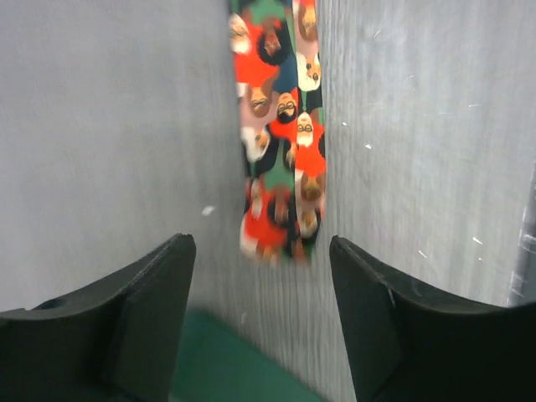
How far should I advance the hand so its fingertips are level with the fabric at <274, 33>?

0.086 meters

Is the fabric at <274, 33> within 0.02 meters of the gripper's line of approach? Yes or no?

no

